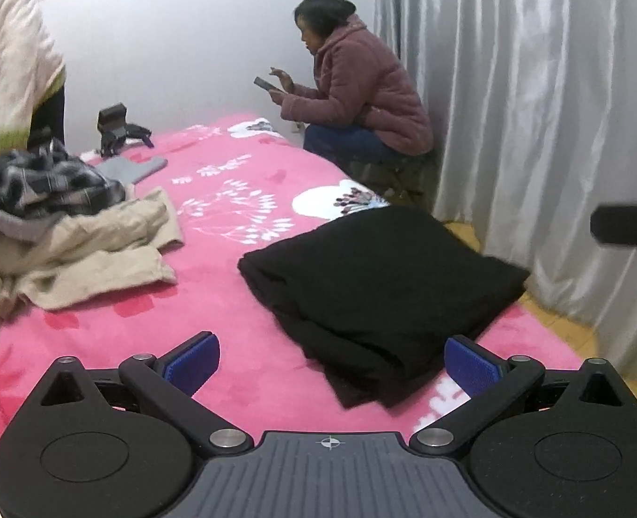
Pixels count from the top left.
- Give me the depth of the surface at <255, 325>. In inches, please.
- It's 11.2 in away.
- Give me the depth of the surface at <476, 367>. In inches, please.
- It's 4.0 in away.
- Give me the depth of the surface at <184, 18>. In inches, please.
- It's 50.6 in away.
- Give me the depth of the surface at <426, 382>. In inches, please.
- It's 8.8 in away.
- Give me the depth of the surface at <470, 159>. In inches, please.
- It's 51.5 in away.
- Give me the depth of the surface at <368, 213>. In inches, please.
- It's 16.1 in away.
